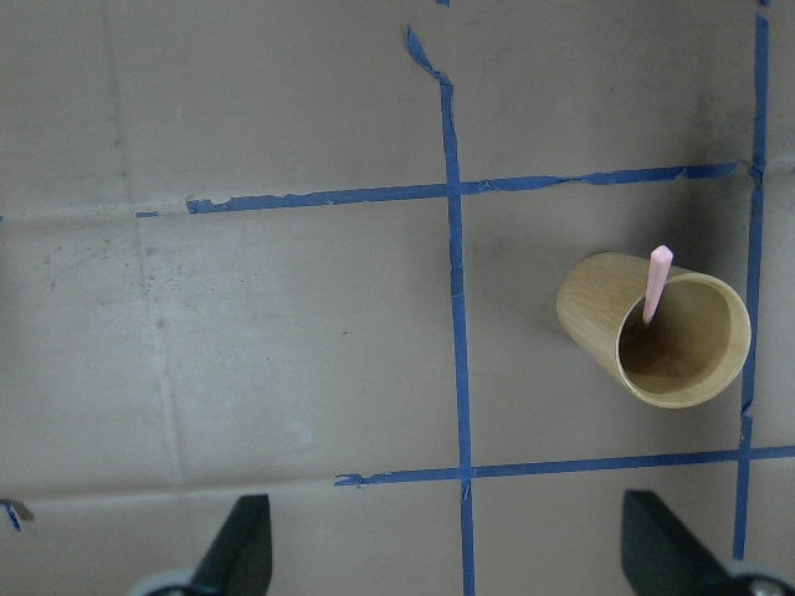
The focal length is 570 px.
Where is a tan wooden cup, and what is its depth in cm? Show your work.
Pixel: (677, 363)
Opposite edges: (556, 305), (744, 357)
Apparent size = √((744 − 556)² + (357 − 305)²) = 195 px
Real size ≈ 14.1 cm
Distance from the camera = focal length × real size / apparent size = 570 × 14.1 / 195 = 41.2 cm
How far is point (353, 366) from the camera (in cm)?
47.4
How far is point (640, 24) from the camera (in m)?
0.42
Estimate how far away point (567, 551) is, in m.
0.51
